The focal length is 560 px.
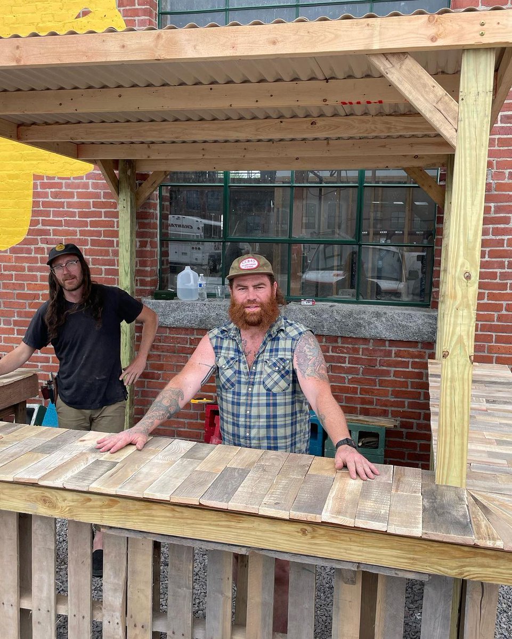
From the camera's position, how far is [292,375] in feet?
9.34

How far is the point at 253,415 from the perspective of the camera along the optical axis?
111 inches

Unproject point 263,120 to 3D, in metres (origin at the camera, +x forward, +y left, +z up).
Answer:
(3.60, -0.05, 1.28)

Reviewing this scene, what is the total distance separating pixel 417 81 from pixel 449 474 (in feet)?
4.90

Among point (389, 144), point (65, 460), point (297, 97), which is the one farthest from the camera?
point (389, 144)

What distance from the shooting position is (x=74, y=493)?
86.4 inches

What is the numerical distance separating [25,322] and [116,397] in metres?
2.44

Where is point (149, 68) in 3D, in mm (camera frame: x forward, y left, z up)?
(2762, 526, 1236)

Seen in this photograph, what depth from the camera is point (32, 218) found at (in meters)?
5.72

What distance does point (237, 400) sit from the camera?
9.37 feet

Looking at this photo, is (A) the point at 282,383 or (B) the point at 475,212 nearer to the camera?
(B) the point at 475,212

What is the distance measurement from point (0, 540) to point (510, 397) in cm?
297

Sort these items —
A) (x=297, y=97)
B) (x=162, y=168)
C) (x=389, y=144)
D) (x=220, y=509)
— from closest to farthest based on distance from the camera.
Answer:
(x=220, y=509) < (x=297, y=97) < (x=389, y=144) < (x=162, y=168)

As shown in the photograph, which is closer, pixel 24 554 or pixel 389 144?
pixel 24 554

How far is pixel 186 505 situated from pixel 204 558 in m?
2.03

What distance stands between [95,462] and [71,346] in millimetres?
1640

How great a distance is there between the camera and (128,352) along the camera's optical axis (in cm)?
514

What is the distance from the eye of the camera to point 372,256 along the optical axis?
5.27 meters

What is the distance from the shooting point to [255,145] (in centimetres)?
428

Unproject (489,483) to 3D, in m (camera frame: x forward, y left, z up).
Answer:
(2.22, -0.93, -0.65)

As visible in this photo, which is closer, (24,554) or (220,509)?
(220,509)

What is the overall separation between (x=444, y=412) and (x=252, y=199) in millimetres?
3799

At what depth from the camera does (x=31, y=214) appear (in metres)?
5.71
